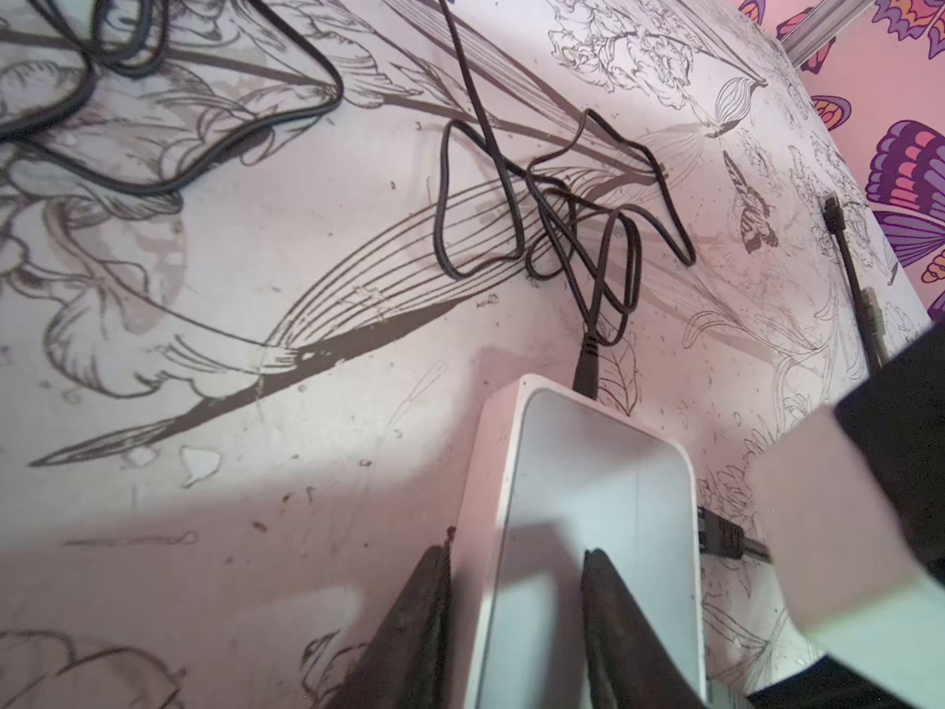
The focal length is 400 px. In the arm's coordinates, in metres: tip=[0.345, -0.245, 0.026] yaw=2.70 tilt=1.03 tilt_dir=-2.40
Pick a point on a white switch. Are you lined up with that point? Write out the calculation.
White switch: pixel (591, 491)
Spot straight below the gripper: (512, 576)
Gap right in the image ≈ 0.017 m
Gap up in the image ≈ 0.018 m
Image right, in the arm's axes = (cos(yaw), sin(yaw)) = (cos(2.70), sin(2.70)) = (-0.904, 0.427)
Image up, in the arm's axes = (-sin(yaw), cos(yaw)) = (-0.427, -0.904)
Move = gap right · image right + gap up · image up = 0.017 · (-0.904, 0.427) + 0.018 · (-0.427, -0.904) = (-0.023, -0.009) m
New position = tip + move = (0.345, -0.245) + (-0.023, -0.009) = (0.322, -0.254) m
Length of the move = √((-0.023)² + (-0.009)²) = 0.025 m
Lined up (within 0.02 m)? 0.025 ≥ 0.02, so no
